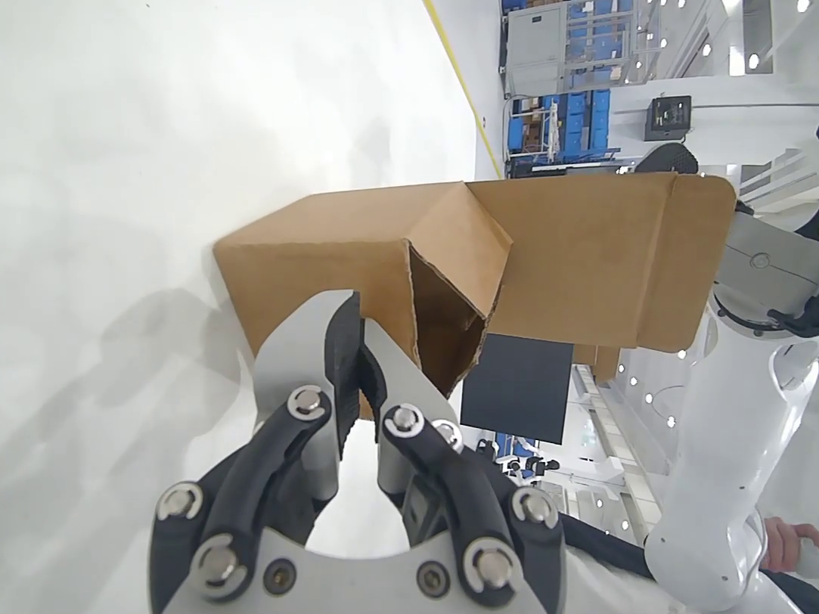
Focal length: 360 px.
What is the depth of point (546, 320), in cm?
17.8
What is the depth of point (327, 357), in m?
0.092
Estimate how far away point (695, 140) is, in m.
4.878
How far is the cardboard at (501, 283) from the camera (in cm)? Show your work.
True size ≈ 20.1 cm
Opposite edges: (234, 306), (718, 265)
Size in the image = √((718 − 234)² + (306 − 265)²) = 486 px
Depth = focal length × true size / size in the image = 360 × 20.1 / 486 = 14.9 cm
